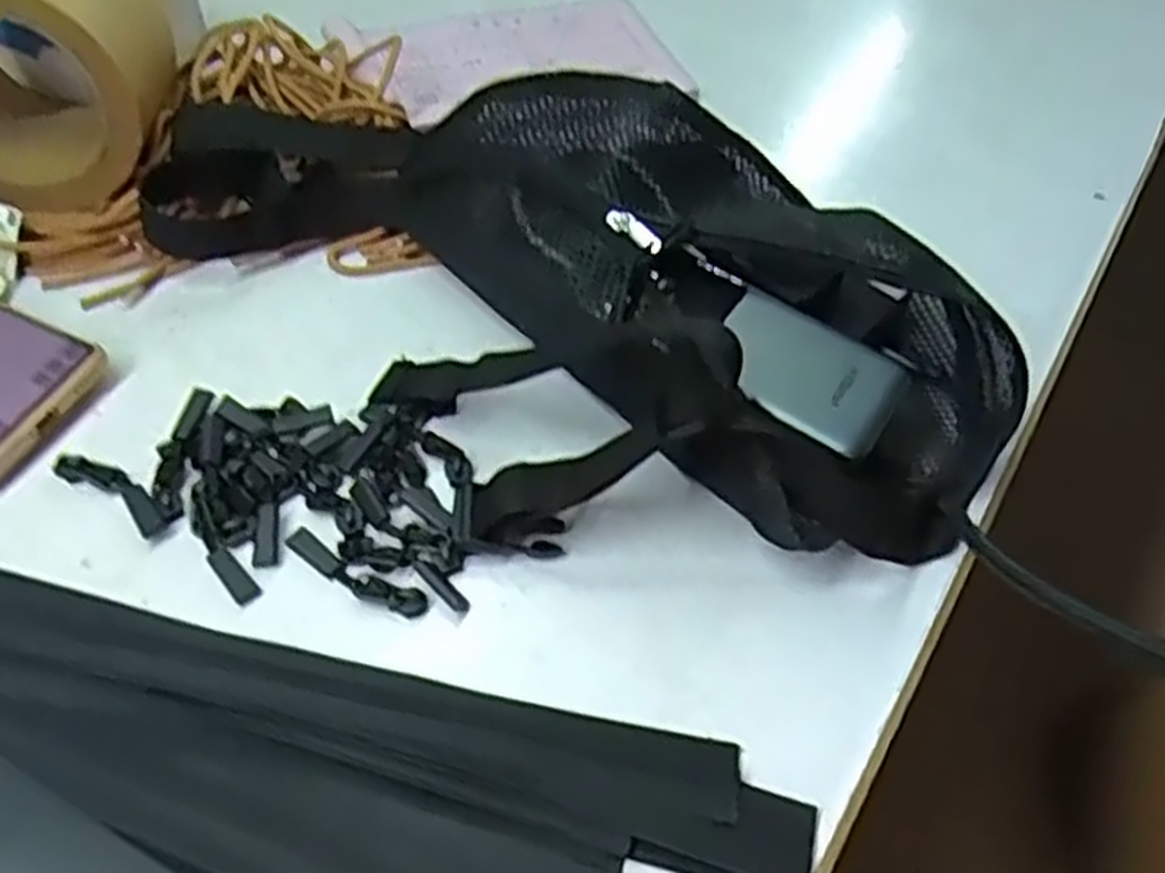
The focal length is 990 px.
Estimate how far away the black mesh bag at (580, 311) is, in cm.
43.0
